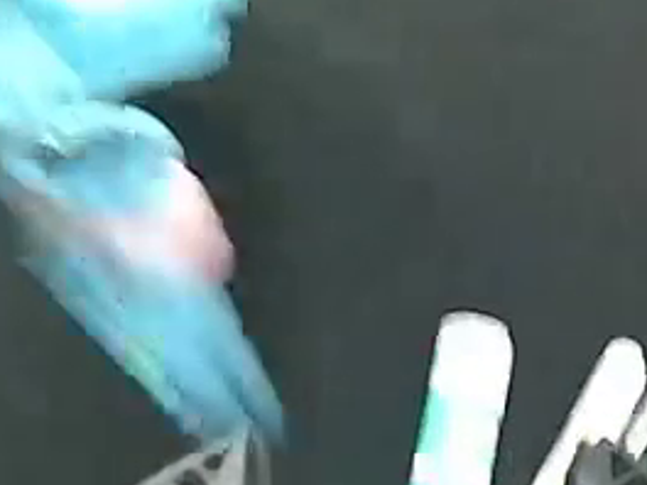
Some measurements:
Input: Estimate how far from the lens the point at x=645, y=20 is. In millimetres, please. Digits only.
Output: 360
Input: How far do you reckon the point at x=550, y=263 is from the point at x=461, y=456, in millimetres? Digits only.
Output: 66
Input: How far is the point at x=550, y=263 from me, looking through this camera, in millimetres? Digits only.
Output: 329
Input: Check whether the distance from the camera to the point at x=459, y=138 is below 200 mm. True or false?
Output: false
Input: How far is the point at x=476, y=444 from me, looking through this camera, in millimetres? Digits only.
Output: 302
Input: Find out if the point at x=356, y=138 is farther than 100 mm from the camera
True or false?
Output: true
Input: From the camera, how far is the point at x=461, y=456, in millimetres? Digits only.
Output: 301
